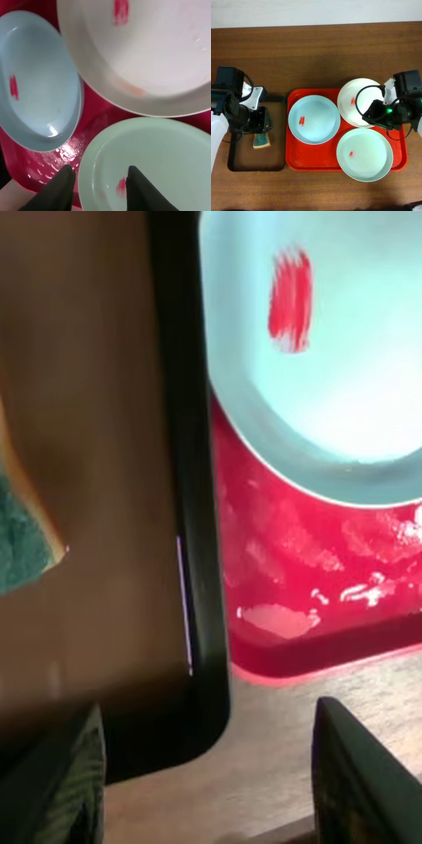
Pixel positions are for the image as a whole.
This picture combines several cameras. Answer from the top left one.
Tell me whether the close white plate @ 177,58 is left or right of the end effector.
right

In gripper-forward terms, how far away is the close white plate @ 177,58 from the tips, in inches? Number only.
3.9

